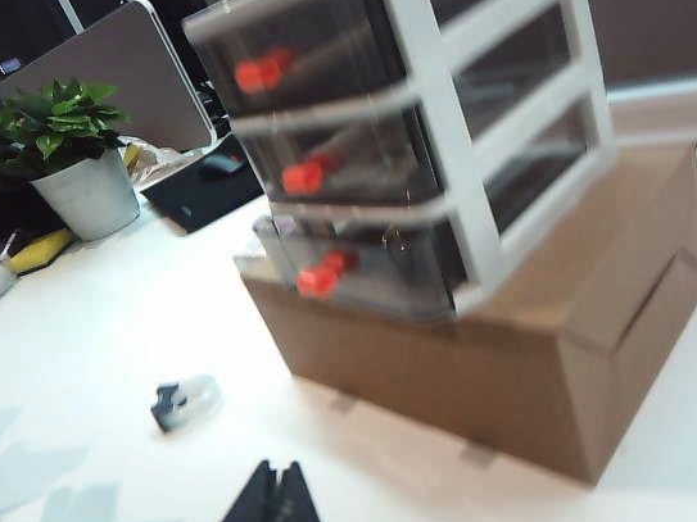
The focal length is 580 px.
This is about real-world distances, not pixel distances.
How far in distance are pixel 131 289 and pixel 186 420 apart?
351mm

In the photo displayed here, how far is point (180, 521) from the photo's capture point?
1.169 ft

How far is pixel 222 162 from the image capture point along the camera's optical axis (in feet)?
3.28

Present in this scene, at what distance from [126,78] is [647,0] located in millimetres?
1148

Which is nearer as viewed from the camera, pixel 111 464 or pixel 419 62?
pixel 419 62

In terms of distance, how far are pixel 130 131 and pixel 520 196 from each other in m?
1.35

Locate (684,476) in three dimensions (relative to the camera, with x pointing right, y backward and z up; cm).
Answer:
(15.0, -26.5, -9.6)

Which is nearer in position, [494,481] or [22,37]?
[494,481]

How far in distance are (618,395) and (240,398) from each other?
0.27 meters

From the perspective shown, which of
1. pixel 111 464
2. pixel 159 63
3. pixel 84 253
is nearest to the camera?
pixel 111 464

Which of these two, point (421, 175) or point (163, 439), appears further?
point (163, 439)

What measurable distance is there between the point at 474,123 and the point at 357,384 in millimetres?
188

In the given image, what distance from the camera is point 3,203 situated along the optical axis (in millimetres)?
1080

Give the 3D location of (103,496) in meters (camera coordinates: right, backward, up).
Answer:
(-0.170, -0.404, -0.164)

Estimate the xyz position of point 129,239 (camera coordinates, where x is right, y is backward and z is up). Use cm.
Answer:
(-36.0, -95.1, 3.6)

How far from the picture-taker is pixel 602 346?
0.27 meters

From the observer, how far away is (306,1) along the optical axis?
0.769 ft

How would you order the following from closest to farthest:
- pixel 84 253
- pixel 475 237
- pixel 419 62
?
pixel 419 62 < pixel 475 237 < pixel 84 253

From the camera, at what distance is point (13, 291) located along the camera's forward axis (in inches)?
36.93

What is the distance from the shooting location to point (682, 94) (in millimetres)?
618

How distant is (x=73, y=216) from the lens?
101.3cm

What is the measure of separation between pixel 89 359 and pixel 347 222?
430 millimetres

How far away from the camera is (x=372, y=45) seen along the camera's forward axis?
22.7cm
